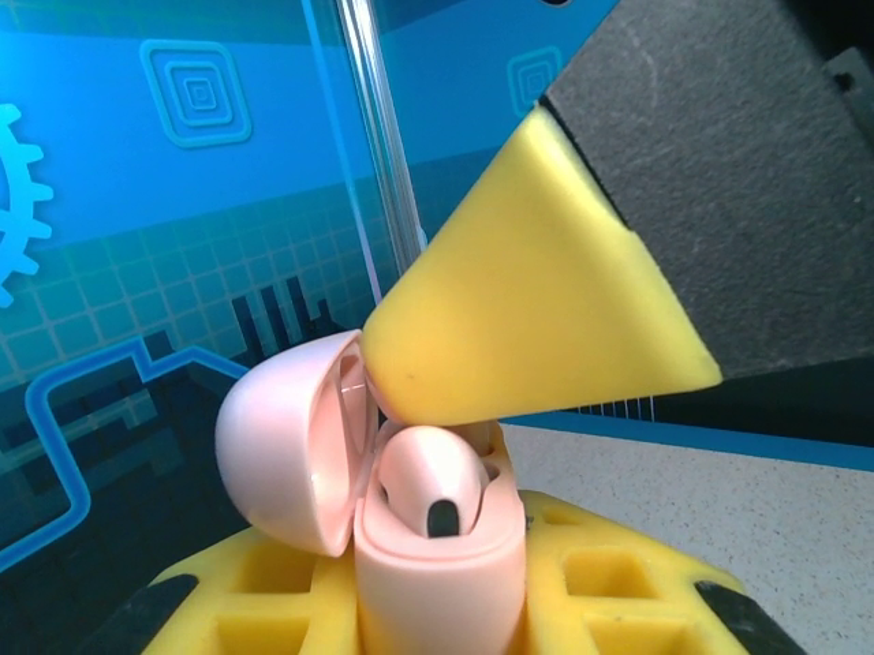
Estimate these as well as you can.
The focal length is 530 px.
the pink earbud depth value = 6cm
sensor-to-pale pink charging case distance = 6cm
